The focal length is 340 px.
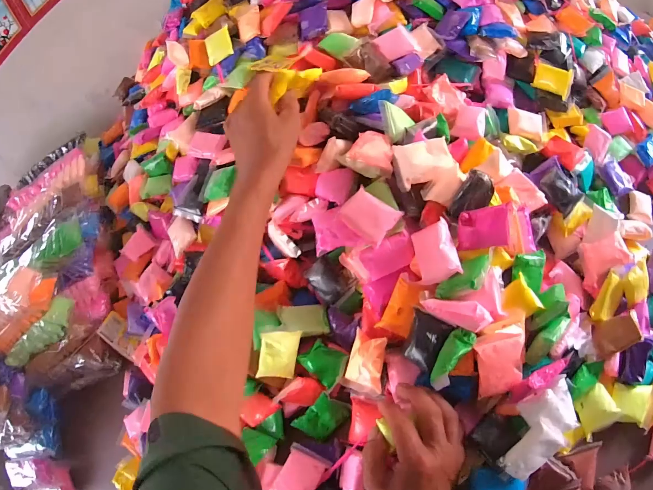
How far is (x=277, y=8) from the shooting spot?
438mm

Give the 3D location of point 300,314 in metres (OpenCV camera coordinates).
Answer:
(-0.034, 0.089, 0.427)

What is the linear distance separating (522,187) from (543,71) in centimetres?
22.4

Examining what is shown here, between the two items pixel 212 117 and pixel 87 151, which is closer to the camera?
pixel 212 117

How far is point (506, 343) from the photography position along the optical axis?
0.28 metres

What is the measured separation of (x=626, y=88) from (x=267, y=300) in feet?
2.22

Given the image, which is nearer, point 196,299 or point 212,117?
point 196,299

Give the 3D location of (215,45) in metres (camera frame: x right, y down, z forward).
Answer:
(-0.189, -0.320, 0.465)

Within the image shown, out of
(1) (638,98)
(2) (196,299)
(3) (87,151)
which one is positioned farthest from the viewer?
(3) (87,151)

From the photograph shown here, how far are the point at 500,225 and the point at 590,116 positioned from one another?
351 millimetres

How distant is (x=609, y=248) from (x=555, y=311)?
12.2cm

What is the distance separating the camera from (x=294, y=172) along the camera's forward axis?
42.1cm

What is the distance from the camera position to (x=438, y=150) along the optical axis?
0.35m

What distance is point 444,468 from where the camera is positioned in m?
0.26

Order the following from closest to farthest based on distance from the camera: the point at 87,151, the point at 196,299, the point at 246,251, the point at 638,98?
the point at 196,299 → the point at 246,251 → the point at 638,98 → the point at 87,151

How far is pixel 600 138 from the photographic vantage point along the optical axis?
37.1cm

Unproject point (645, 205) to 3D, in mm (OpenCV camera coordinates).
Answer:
(484, -46, 342)

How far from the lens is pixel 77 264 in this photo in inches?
19.26

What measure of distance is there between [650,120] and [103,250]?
1.05 m

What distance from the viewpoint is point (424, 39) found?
1.378 feet

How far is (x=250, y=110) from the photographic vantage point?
1.149 ft

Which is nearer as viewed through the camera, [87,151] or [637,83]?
[637,83]

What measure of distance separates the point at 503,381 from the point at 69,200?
2.468ft
